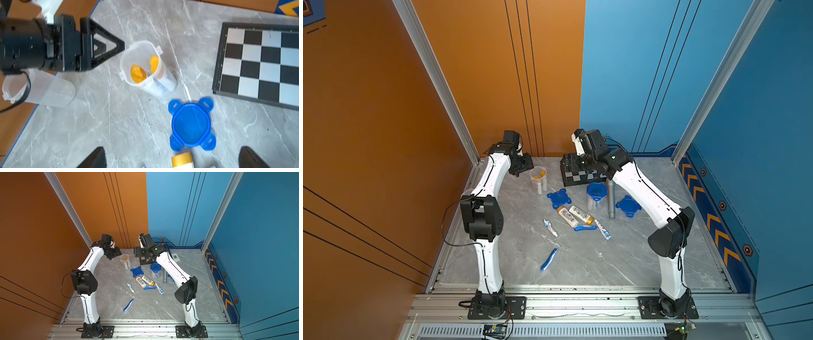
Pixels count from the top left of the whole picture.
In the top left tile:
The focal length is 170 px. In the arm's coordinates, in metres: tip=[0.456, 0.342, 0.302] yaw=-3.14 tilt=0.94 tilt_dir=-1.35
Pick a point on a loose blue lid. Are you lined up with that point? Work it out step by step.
Loose blue lid: pixel (191, 124)
Going straight down, the gripper lands at: (212, 148)
Offset right in the image ≈ -0.039 m
Offset up in the image ≈ 0.044 m
Image right, in the arm's axes = (cos(yaw), sin(yaw)) = (cos(-3.14), sin(-3.14)) = (-1.000, -0.002)
Image up, in the arm's axes = (-sin(yaw), cos(yaw)) = (0.002, -1.000)
Move = offset right × image right + offset up × image up = -0.039 × (-1.000, -0.002) + 0.044 × (0.002, -1.000) = (0.039, -0.044) m
Goal = tip + move = (0.456, 0.342) + (0.039, -0.044) = (0.495, 0.298) m
Length of the move = √(0.039² + (-0.044)²) = 0.059 m
Lined up (within 0.02 m)? 0.059 ≥ 0.02, so no
